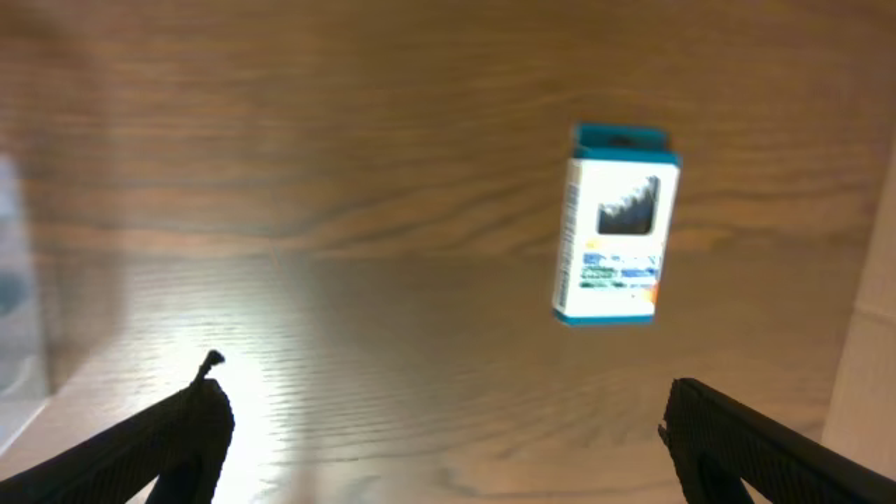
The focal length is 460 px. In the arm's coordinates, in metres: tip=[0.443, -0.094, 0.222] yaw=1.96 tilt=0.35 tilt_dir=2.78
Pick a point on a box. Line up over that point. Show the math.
Box: at (623, 165)
Spot straight below the gripper: (365, 242)
Offset right in the image ~ 0.180 m
Offset up in the image ~ 0.055 m
Image right, in the arm's axes = (cos(yaw), sin(yaw)) = (cos(1.96), sin(1.96)) = (-0.379, 0.925)
Image up, in the arm's axes = (-sin(yaw), cos(yaw)) = (-0.925, -0.379)
Move = offset right * image right + offset up * image up = 0.180 * (-0.379, 0.925) + 0.055 * (-0.925, -0.379) = (-0.119, 0.146) m
New position = tip + move = (0.443, -0.094) + (-0.119, 0.146) = (0.324, 0.052) m
Distance to move = sqrt((-0.119)**2 + 0.146**2) = 0.188 m
Lined up already (within 0.02 m)? 0.188 >= 0.02, so no
